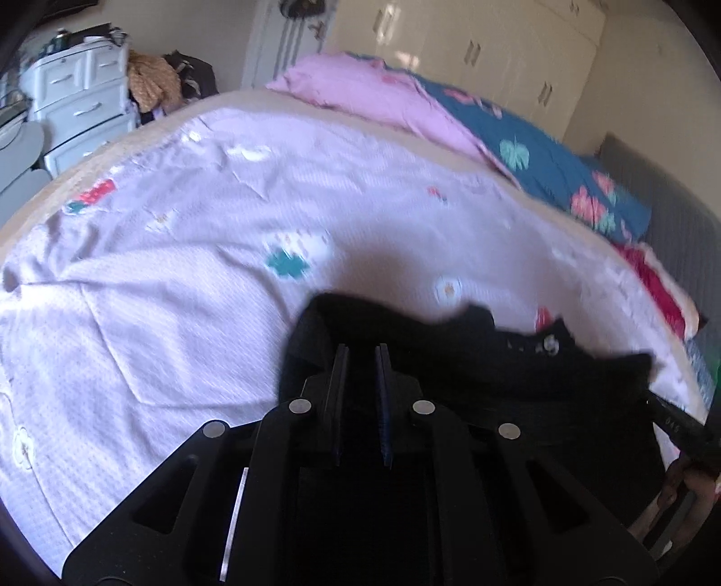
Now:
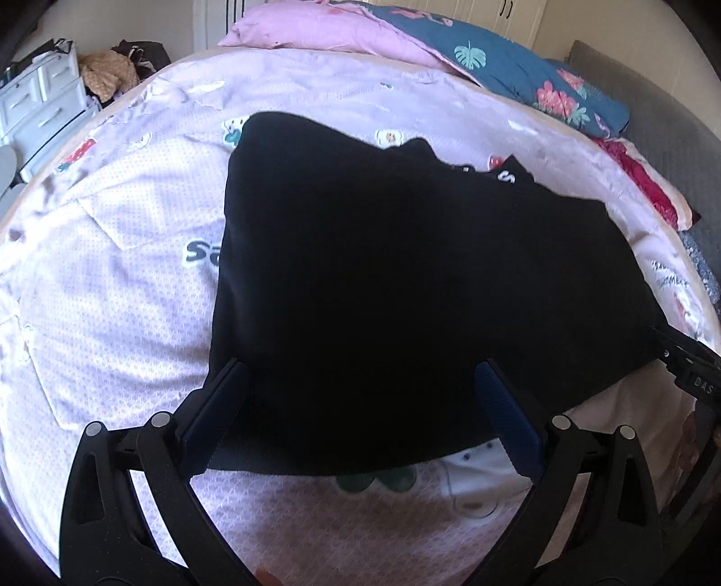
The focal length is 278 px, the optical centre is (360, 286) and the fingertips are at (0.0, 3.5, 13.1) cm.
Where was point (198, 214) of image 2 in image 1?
[235, 388]
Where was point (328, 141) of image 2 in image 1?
[399, 328]
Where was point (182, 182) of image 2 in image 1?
[213, 326]
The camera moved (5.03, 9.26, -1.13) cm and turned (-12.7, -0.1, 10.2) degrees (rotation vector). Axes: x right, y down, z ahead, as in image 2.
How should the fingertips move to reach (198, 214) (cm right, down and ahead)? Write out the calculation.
Same point in image 1: (235, 388)
Lens distortion: too large to triangulate
Depth by eye ≈ 17.3 cm
Right of the camera ≈ -11.7 cm
Down from the camera ≈ -5.2 cm
Offset = (right, down, depth) - fingertips = (-11.7, -5.2, 17.3) - (0.0, 3.5, 13.1) = (-11.7, -8.7, 4.2) cm
If I closed now, would that point be between the fingertips? no
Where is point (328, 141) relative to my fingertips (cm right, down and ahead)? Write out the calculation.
Same point in image 1: (399, 328)
Lens distortion: too large to triangulate
Depth by eye ≈ 17.1 cm
Right of the camera ≈ -2.2 cm
Down from the camera ≈ -10.0 cm
Offset = (right, down, depth) - fingertips = (-2.2, -10.0, 17.1) - (0.0, 3.5, 13.1) = (-2.2, -13.5, 4.0) cm
If I closed now, would that point be between the fingertips? no
